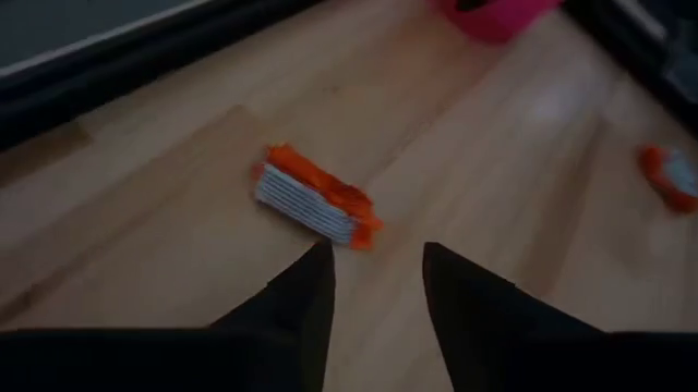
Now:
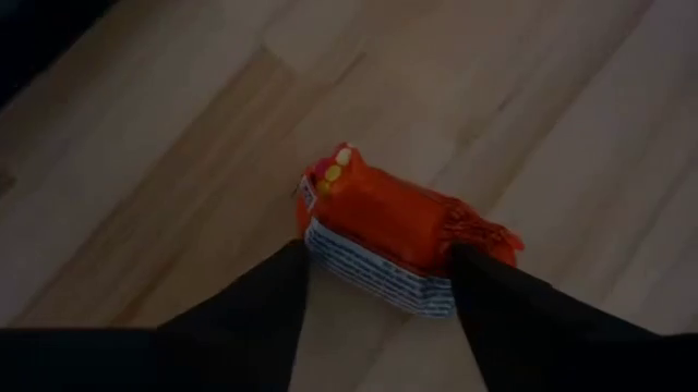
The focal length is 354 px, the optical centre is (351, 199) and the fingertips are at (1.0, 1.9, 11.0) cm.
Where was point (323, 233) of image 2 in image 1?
[272, 171]
